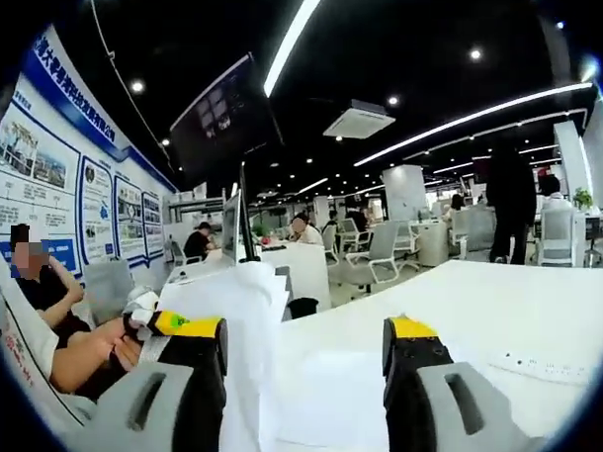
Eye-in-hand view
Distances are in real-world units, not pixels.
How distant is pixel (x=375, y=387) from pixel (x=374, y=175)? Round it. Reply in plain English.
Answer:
Straight line: 5.7 m.
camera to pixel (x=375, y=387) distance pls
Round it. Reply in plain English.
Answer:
The depth is 0.2 m.
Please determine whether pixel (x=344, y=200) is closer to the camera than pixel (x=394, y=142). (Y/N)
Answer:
N.
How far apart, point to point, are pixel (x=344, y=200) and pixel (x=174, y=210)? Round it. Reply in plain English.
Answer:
~4.1 m
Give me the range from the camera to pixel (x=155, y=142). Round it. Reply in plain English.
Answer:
About 2.8 m from the camera.
